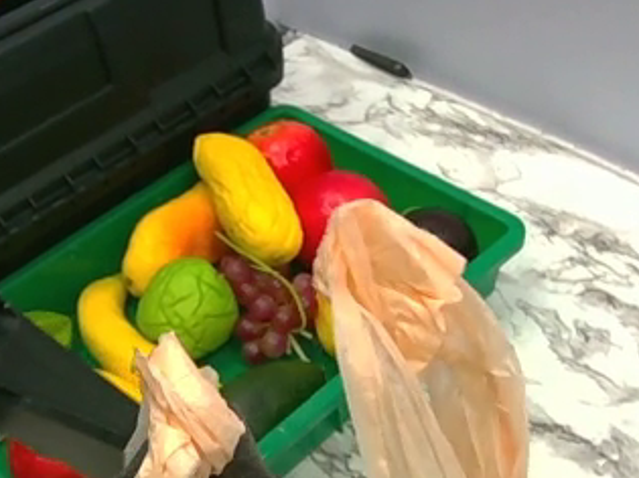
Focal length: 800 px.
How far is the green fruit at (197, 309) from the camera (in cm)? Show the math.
Real size ~ 6.3 cm
Edges: (149, 285), (233, 327)
Size in pixels = sqrt((233 - 149)**2 + (327 - 285)**2) = 94 px
Depth = focal length * real size / size in pixels = 800 * 6.3 / 94 = 53.6 cm
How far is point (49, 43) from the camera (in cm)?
51.1
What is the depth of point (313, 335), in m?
0.539
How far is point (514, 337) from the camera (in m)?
0.550
